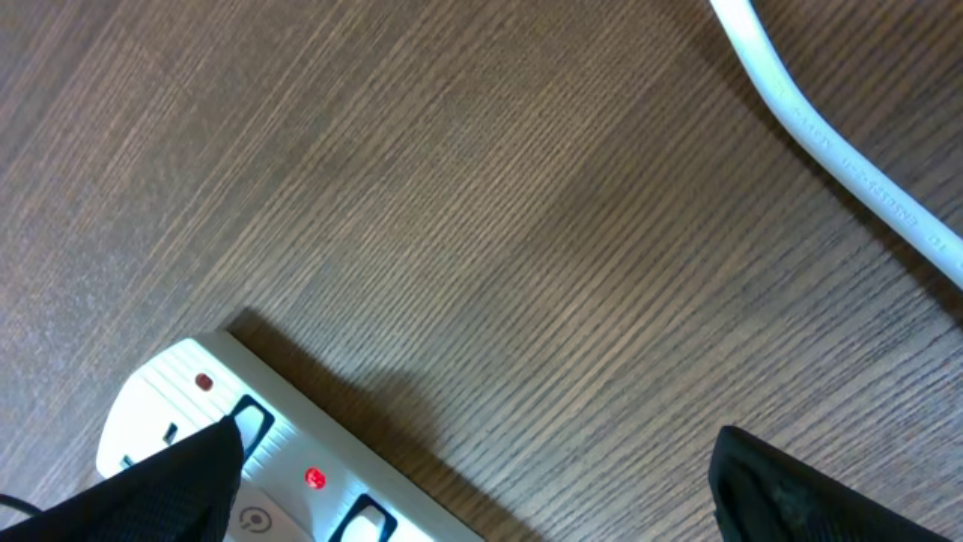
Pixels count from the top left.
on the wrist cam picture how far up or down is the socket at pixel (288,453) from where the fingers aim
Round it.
5 centimetres down.
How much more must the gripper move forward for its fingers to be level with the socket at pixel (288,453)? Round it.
5 centimetres in the pointing direction.
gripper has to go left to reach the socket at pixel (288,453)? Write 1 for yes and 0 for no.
1
